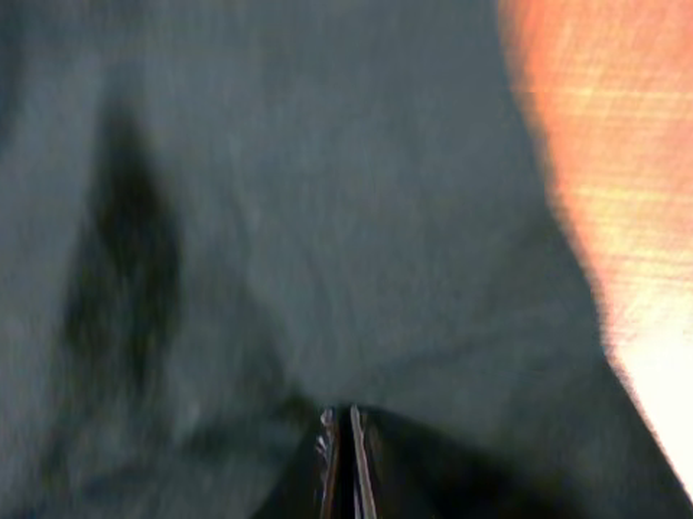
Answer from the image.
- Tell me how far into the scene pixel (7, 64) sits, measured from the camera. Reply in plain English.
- By my estimate, pixel (7, 64) is 12.8 centimeters from the camera.
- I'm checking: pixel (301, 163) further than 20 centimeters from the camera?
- no
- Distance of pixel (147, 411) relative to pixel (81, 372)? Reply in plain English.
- The direct distance between pixel (81, 372) and pixel (147, 411) works out to 2.0 centimeters.
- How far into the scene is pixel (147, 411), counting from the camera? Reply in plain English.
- The camera sees pixel (147, 411) at a depth of 11.6 centimeters.
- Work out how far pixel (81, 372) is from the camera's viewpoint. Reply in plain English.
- From the lens, pixel (81, 372) is about 11.9 centimeters away.
